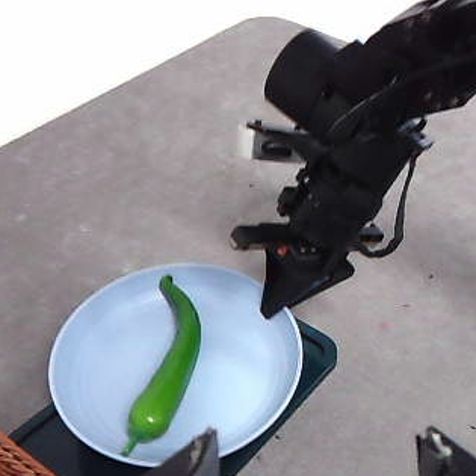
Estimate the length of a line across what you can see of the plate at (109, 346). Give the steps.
Physical size ≈ 21.2 cm
Edge pixels: (49, 382), (301, 344)
Apparent size = √((301 − 49)² + (382 − 344)²) = 255 px
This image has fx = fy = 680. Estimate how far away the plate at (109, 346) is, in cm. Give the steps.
Distance from the camera = focal length × physical size ÷ apparent size = 680 × 21.2 ÷ 255 = 56.5 cm
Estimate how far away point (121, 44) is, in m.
0.929
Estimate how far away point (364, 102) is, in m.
0.453
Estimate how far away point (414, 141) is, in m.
0.479
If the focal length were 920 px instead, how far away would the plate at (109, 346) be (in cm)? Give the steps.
Distance from the camera = focal length × physical size ÷ apparent size = 920 × 21.2 ÷ 255 = 76.5 cm
